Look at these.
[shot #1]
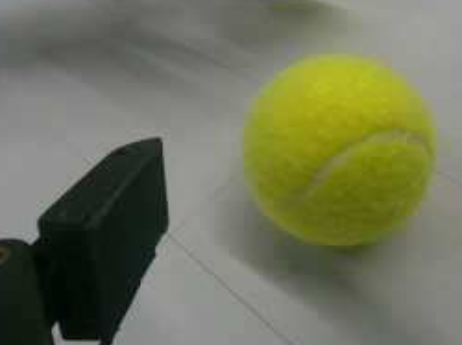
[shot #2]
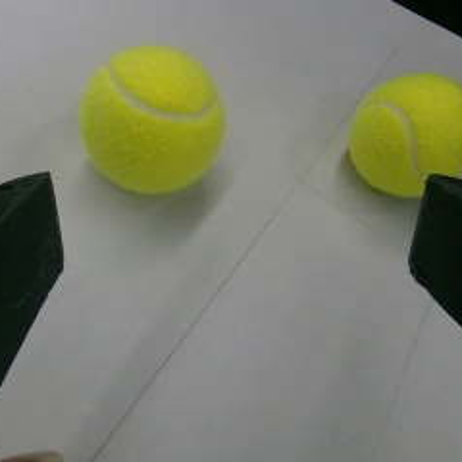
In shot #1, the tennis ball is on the right.
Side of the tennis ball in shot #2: left.
